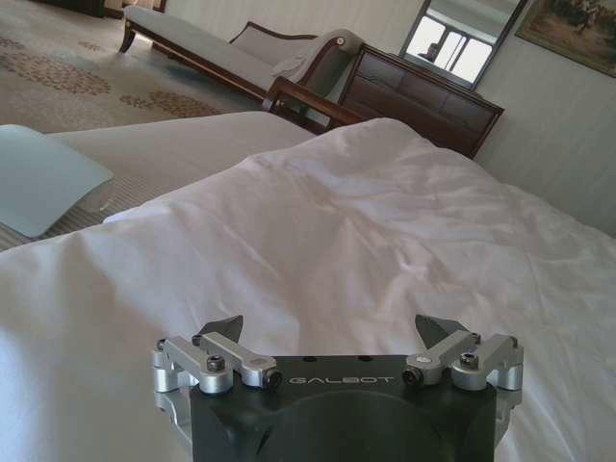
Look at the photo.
Operator: distance from camera to the surface at 66,64 (cm)? Round it.
Robot: about 234 cm
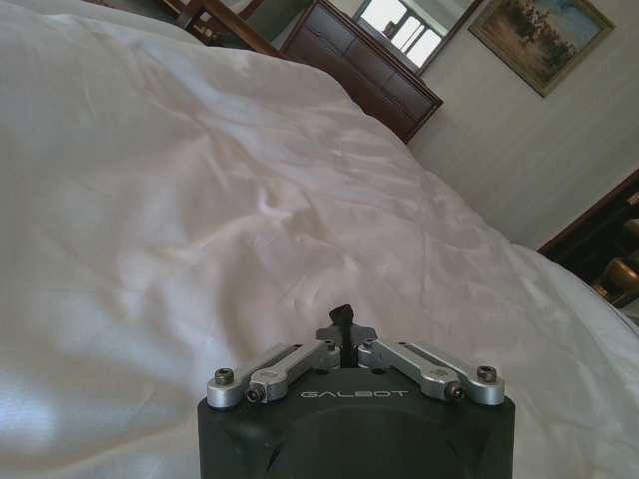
Operator: distance from camera to the surface at 57,314 (cm)? Round it.
Robot: about 17 cm
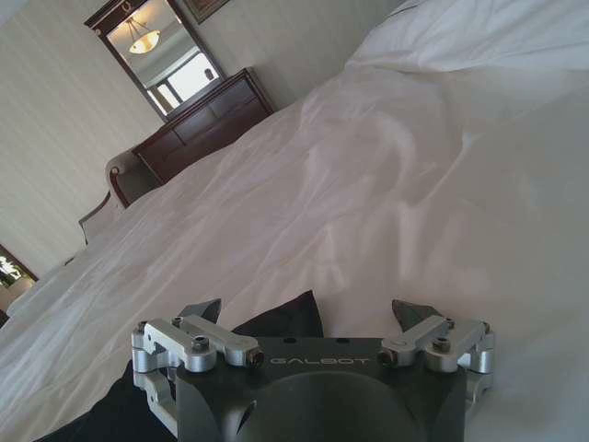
Operator: distance from camera to the surface at 384,197 (cm)? Round it.
Robot: about 31 cm
